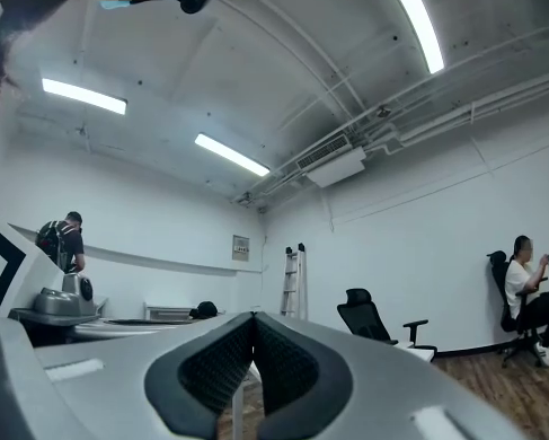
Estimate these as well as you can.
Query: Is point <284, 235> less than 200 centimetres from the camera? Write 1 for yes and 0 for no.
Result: 0
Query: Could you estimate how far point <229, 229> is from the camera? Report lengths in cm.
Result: Estimated at 330.7 centimetres.
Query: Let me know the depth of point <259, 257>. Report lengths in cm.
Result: Somewhere near 364.4 centimetres.
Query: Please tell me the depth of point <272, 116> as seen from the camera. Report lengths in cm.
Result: The camera is 224.4 centimetres from point <272, 116>.
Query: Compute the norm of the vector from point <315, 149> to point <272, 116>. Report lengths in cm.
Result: The distance is about 76.3 centimetres.
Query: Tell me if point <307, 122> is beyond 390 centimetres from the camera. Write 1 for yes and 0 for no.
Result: 0
